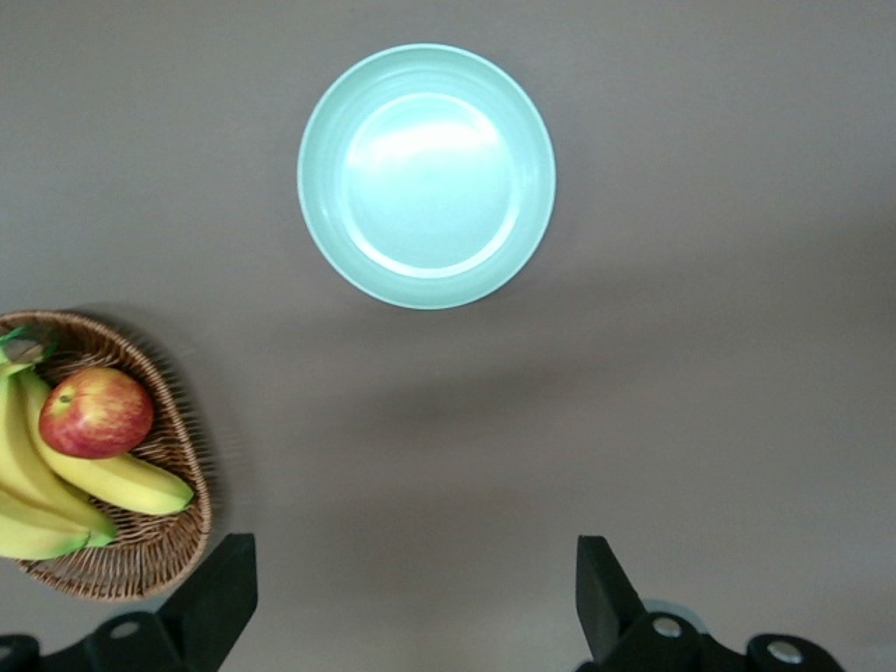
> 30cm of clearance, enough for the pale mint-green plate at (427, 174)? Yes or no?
Yes.
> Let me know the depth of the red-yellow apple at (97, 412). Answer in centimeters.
41.6cm.
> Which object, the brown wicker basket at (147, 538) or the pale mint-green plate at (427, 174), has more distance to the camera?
The brown wicker basket.
